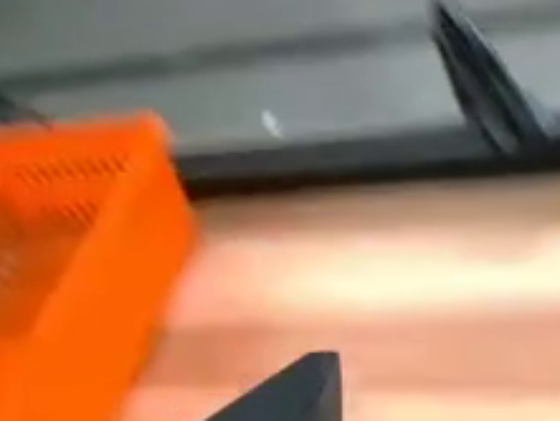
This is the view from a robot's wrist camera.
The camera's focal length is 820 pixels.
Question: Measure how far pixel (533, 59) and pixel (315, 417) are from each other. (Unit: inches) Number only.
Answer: 65.5

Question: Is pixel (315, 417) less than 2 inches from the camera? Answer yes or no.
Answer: No.

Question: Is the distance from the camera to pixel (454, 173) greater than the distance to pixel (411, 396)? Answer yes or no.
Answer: Yes.

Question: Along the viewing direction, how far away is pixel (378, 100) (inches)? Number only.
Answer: 69.0

